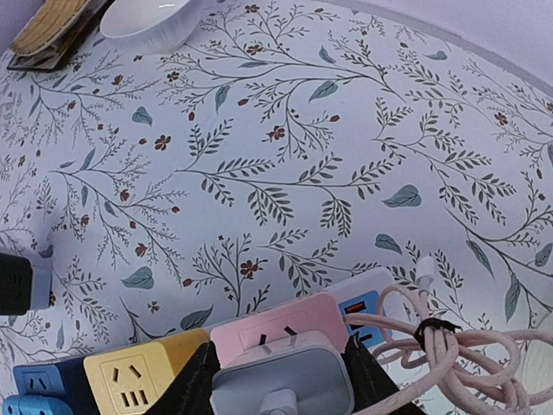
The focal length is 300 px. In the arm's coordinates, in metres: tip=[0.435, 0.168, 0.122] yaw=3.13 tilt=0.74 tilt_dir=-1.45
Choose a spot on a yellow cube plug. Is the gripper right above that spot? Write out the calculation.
Yellow cube plug: pixel (130, 378)
Going straight down, the gripper lands at: (281, 356)
Gap right in the image ≈ -0.081 m
Gap up in the image ≈ -0.026 m
Image right, in the arm's axes = (cos(yaw), sin(yaw)) = (cos(3.13), sin(3.13)) = (-1.000, 0.012)
Image up, in the arm's axes = (-sin(yaw), cos(yaw)) = (-0.012, -1.000)
Move = gap right × image right + gap up × image up = -0.081 × (-1.000, 0.012) + (-0.026) × (-0.012, -1.000) = (0.081, 0.025) m
Target = tip + move = (0.435, 0.168) + (0.081, 0.025) = (0.516, 0.193) m
Length of the move = √(0.081² + 0.025²) = 0.085 m
Lined up (within 0.02 m)? 0.085 ≥ 0.02, so no
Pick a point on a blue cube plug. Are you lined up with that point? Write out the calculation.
Blue cube plug: pixel (50, 379)
Going straight down, the gripper lands at: (281, 356)
Gap right in the image ≈ -0.157 m
Gap up in the image ≈ -0.047 m
Image right, in the arm's axes = (cos(yaw), sin(yaw)) = (cos(3.13), sin(3.13)) = (-1.000, 0.012)
Image up, in the arm's axes = (-sin(yaw), cos(yaw)) = (-0.012, -1.000)
Move = gap right × image right + gap up × image up = -0.157 × (-1.000, 0.012) + (-0.047) × (-0.012, -1.000) = (0.158, 0.045) m
Target = tip + move = (0.435, 0.168) + (0.158, 0.045) = (0.593, 0.213) m
Length of the move = √(0.158² + 0.045²) = 0.164 m
Lined up (within 0.02 m)? 0.164 ≥ 0.02, so no
